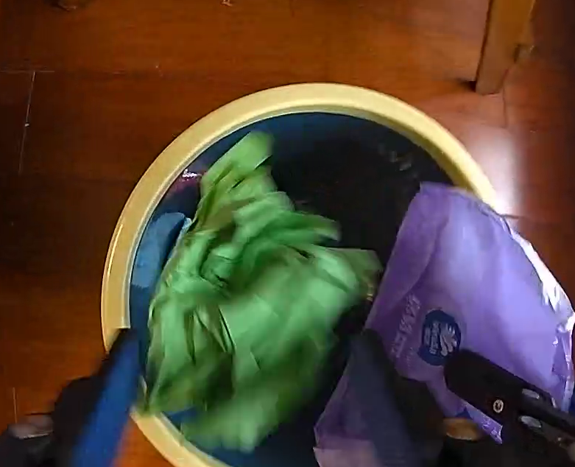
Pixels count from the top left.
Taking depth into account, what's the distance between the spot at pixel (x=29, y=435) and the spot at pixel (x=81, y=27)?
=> Looks like 0.478 metres.
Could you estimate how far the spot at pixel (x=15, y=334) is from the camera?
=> Maybe 0.409 metres.
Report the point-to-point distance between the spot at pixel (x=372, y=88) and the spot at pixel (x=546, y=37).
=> It comes to 0.349 metres.
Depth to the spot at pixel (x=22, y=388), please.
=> Somewhere near 0.410 metres.
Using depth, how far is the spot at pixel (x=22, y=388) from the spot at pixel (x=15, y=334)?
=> About 0.062 metres apart.
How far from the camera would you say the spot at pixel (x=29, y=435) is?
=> Estimated at 0.071 metres.
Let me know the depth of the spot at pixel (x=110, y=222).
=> It's about 0.435 metres away.
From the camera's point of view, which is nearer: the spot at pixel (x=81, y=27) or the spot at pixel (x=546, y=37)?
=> The spot at pixel (x=81, y=27), by the look of it.
